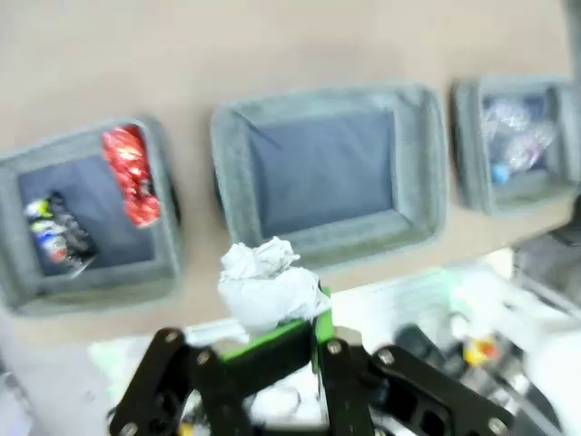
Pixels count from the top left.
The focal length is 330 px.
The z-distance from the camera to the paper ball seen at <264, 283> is 12.6 centimetres.
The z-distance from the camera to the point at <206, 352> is 10.4 centimetres.
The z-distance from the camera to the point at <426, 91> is 37.7 centimetres.
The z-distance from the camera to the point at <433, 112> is 38.5 centimetres.
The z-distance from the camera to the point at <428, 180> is 43.7 centimetres.
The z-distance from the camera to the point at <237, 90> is 39.6 centimetres.
